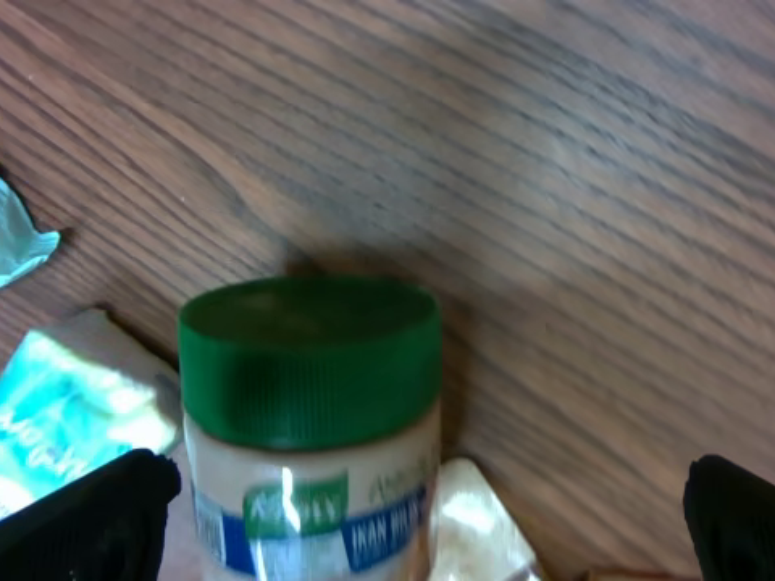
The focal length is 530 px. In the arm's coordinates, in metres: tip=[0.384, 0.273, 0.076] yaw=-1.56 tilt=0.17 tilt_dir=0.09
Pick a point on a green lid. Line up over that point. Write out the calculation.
Green lid: at (310, 363)
Going straight down, the gripper lands at: (440, 383)
Offset right in the picture ≈ -0.028 m
Offset up in the picture ≈ 0.013 m
Picture right, in the arm's axes = (cos(yaw), sin(yaw)) = (cos(-1.56), sin(-1.56)) = (0.011, -1.000)
Picture up, in the arm's axes = (-sin(yaw), cos(yaw)) = (1.000, 0.011)
Move = offset right × picture right + offset up × picture up = -0.028 × (0.011, -1.000) + 0.013 × (1.000, 0.011) = (0.013, 0.028) m
Target = tip + move = (0.384, 0.273) + (0.013, 0.028) = (0.397, 0.301) m
Distance to move = √(0.013² + 0.028²) = 0.031 m
Lined up before the move (within 0.02 m)? 0.031 ≥ 0.02, so no
